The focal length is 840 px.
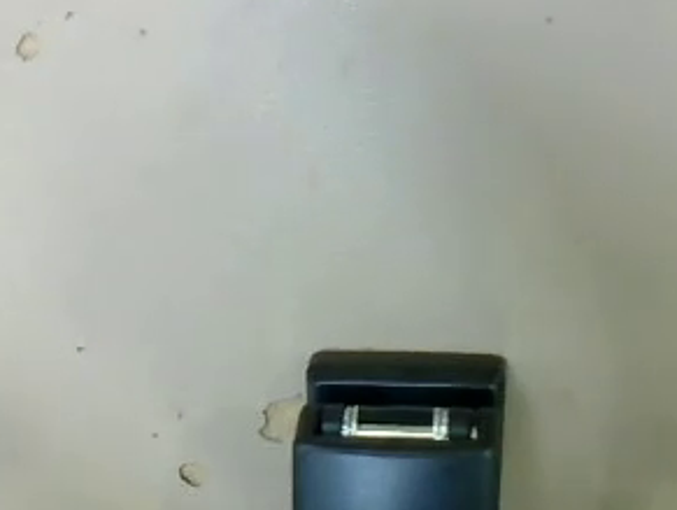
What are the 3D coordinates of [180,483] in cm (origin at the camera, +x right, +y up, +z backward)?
(-3.1, -4.3, -15.4)

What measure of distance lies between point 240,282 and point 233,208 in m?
0.01

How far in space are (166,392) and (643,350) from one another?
0.08 m

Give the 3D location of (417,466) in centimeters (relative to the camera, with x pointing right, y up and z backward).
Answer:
(1.1, -2.9, -11.4)

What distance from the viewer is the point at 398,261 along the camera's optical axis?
0.14 meters

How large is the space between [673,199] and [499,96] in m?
0.03

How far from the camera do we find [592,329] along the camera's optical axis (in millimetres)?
135

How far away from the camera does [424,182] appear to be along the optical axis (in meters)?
0.13

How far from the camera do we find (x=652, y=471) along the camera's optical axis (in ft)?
0.46

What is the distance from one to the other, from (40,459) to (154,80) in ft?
0.26

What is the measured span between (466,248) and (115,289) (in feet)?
0.20

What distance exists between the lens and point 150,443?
0.15 m

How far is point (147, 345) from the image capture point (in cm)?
14.8

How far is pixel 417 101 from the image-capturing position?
13.0 centimetres

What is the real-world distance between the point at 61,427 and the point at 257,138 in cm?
6.9

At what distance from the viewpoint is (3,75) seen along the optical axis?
0.14 m

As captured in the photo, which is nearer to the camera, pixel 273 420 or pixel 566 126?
pixel 566 126

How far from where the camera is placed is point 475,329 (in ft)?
0.45

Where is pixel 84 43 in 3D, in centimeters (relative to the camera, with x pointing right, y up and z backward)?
(-4.3, 3.6, -13.5)
